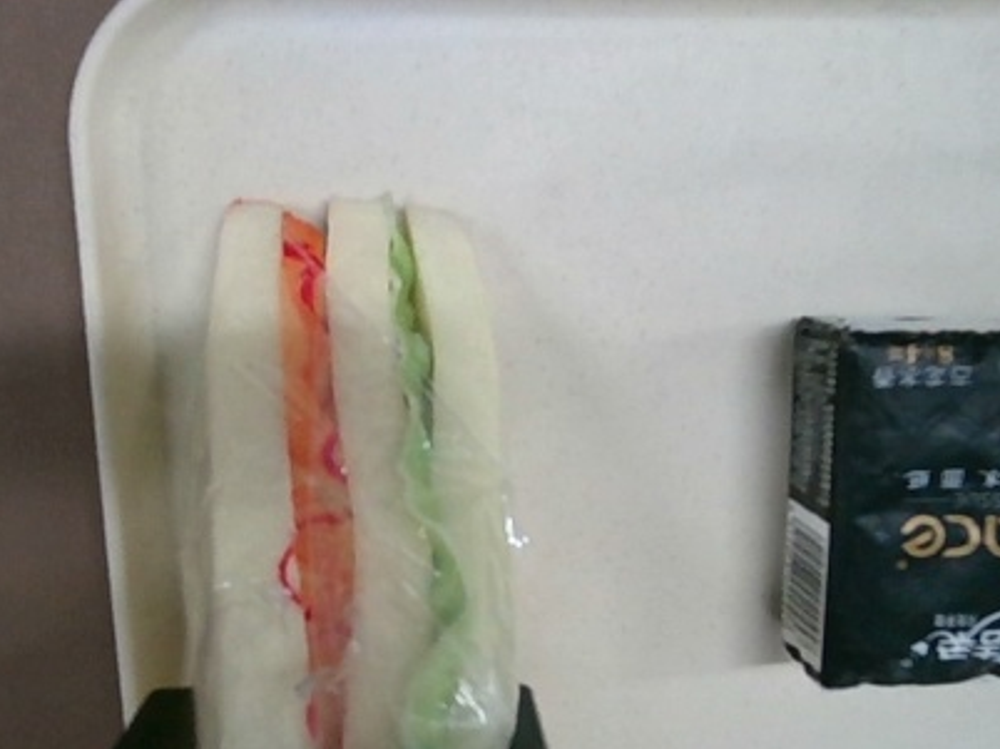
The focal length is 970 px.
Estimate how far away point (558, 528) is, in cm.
21.3
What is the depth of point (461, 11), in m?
0.194
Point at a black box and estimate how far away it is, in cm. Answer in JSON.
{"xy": [944, 498], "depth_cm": 19.1}
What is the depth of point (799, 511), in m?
0.208
